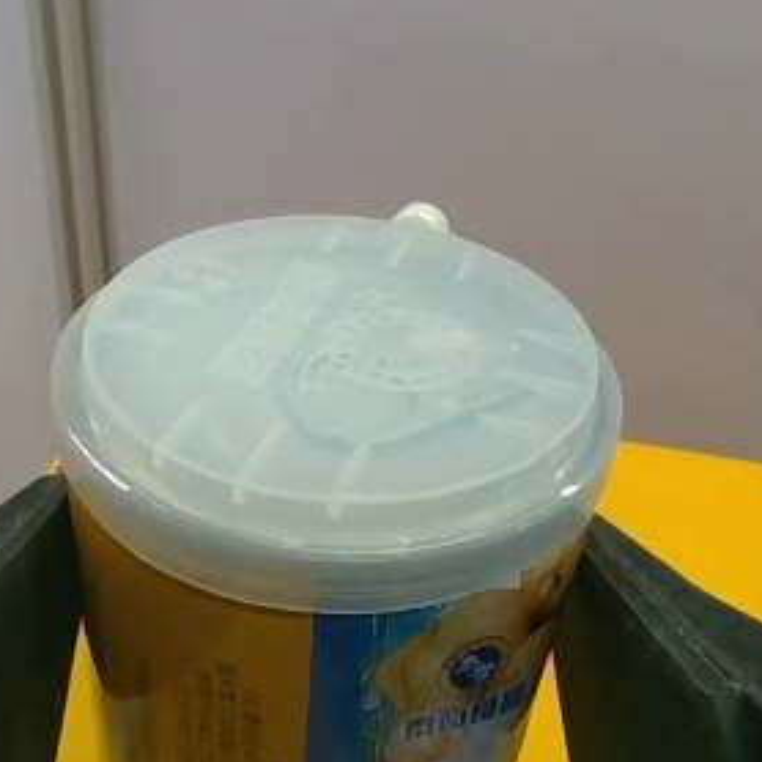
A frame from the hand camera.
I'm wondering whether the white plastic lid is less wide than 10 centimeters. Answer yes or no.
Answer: yes
